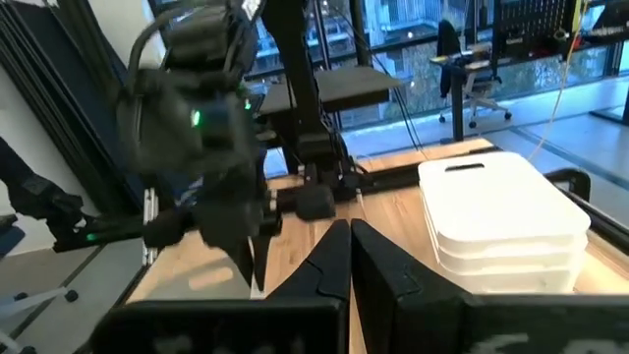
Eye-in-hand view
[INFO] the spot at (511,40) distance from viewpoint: 1.99 m.
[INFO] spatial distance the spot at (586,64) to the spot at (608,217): 4.00 m.
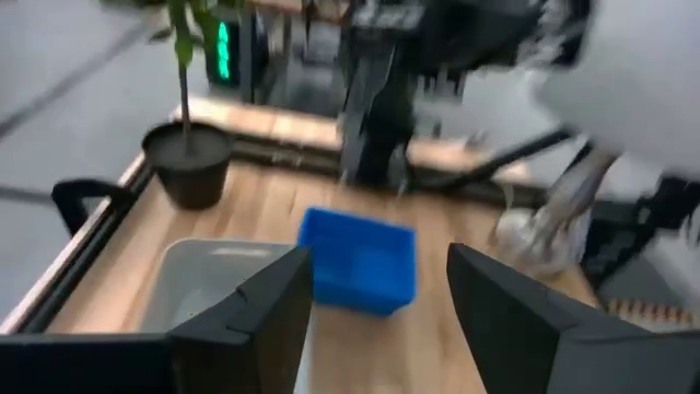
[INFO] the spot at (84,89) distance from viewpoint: 2.08 m.
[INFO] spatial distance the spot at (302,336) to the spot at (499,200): 0.66 m.
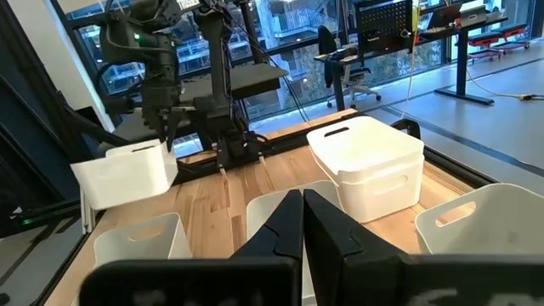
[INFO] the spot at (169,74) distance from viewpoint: 0.46 m.
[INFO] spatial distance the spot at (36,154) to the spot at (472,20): 4.06 m.
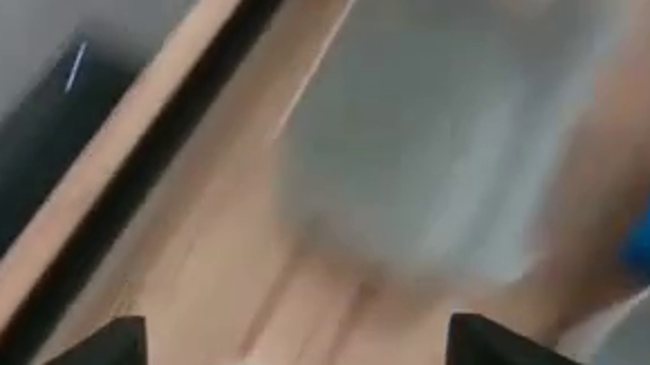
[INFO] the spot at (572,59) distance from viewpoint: 0.45 m.
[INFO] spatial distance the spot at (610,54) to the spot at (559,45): 0.06 m.
